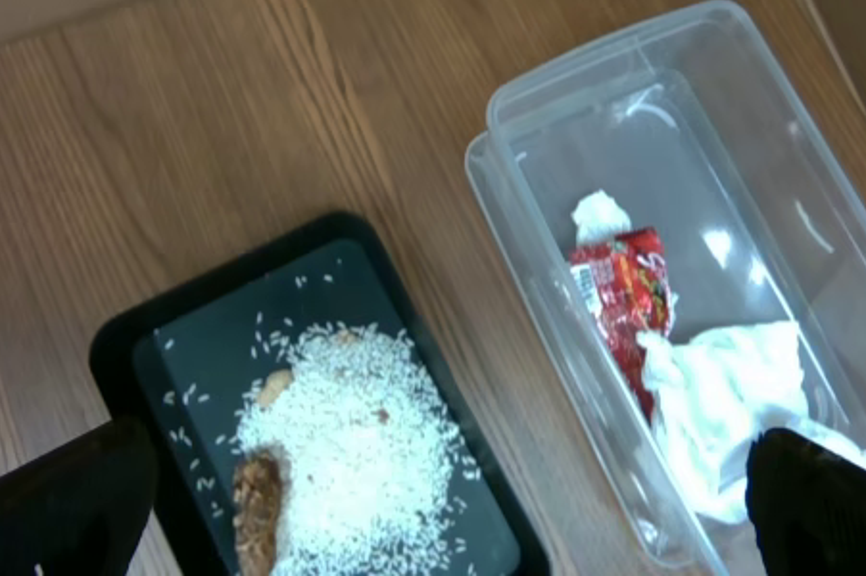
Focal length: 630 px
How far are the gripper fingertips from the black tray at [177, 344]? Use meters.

0.359m

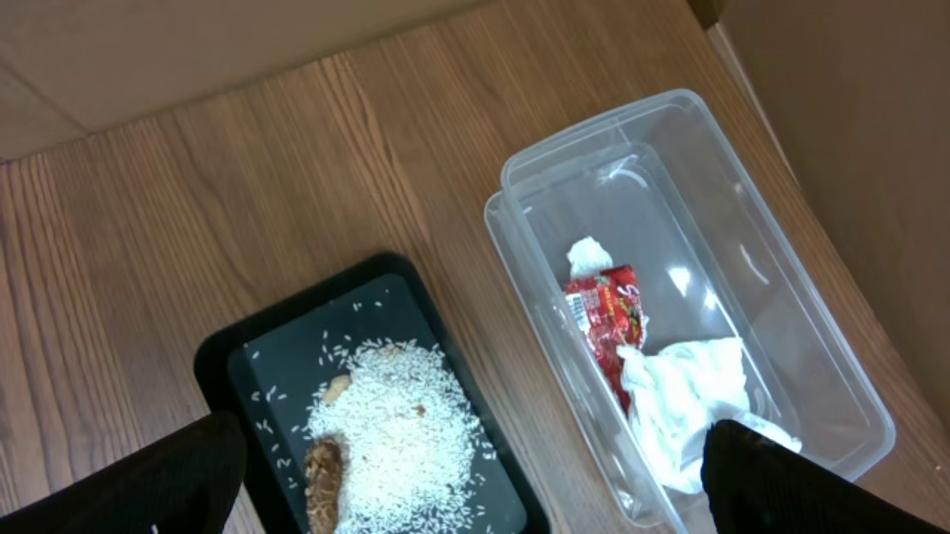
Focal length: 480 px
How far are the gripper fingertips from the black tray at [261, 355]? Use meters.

0.356m

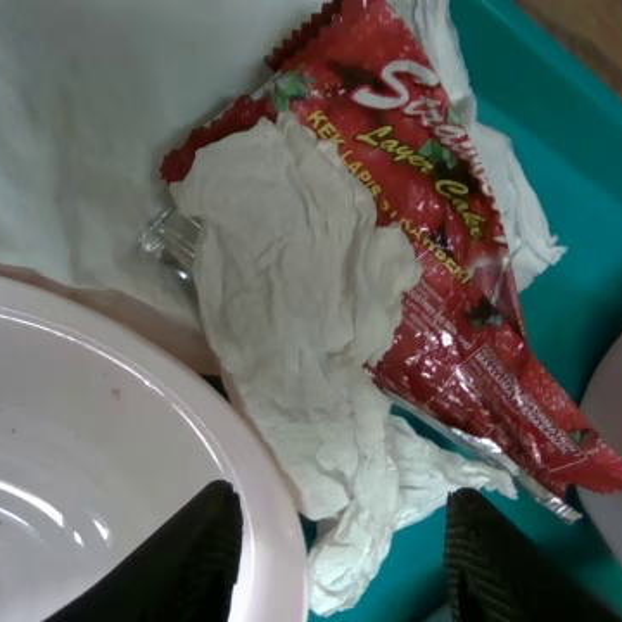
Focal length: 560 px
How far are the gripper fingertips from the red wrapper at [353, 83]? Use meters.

0.085m

